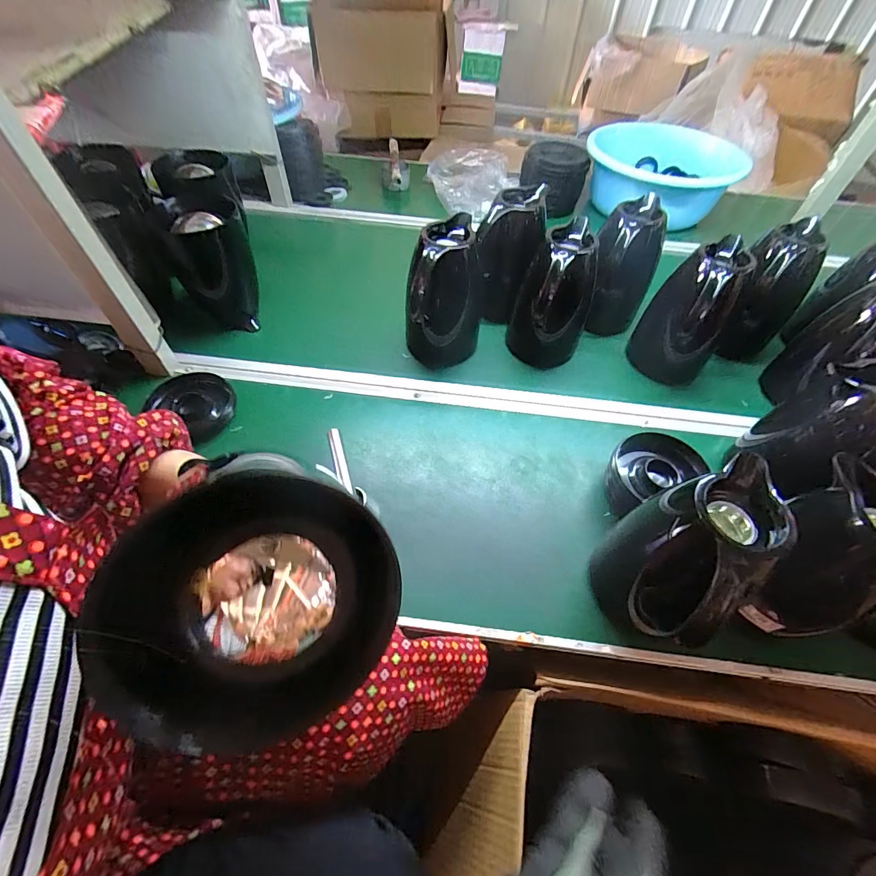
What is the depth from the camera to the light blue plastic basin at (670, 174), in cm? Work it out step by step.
Edge pixels: (587, 137), (746, 178)
Actual size across the view ~ 41.5 cm
Size in the image = sqrt((746 - 587)**2 + (178 - 137)**2) = 164 px
Focal length ~ 410 px
Distance = focal length * actual size / size in the image = 410 * 41.5 / 164 = 103.8 cm
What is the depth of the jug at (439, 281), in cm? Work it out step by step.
Edge pixels: (445, 219), (445, 369)
Actual size across the view ~ 24.2 cm
Size in the image = 369 - 219 = 150 px
Distance = focal length * actual size / size in the image = 410 * 24.2 / 150 = 66.1 cm
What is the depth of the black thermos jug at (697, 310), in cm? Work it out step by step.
Edge pixels: (737, 235), (651, 381)
Actual size across the view ~ 27.5 cm
Size in the image = sqrt((737 - 651)**2 + (381 - 235)**2) = 169 px
Distance = focal length * actual size / size in the image = 410 * 27.5 / 169 = 66.7 cm
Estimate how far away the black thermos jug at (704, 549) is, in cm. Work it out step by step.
Edge pixels: (609, 621), (767, 465)
Actual size across the view ~ 22.5 cm
Size in the image = sqrt((767 - 609)**2 + (621 - 465)**2) = 222 px
Distance = focal length * actual size / size in the image = 410 * 22.5 / 222 = 41.6 cm
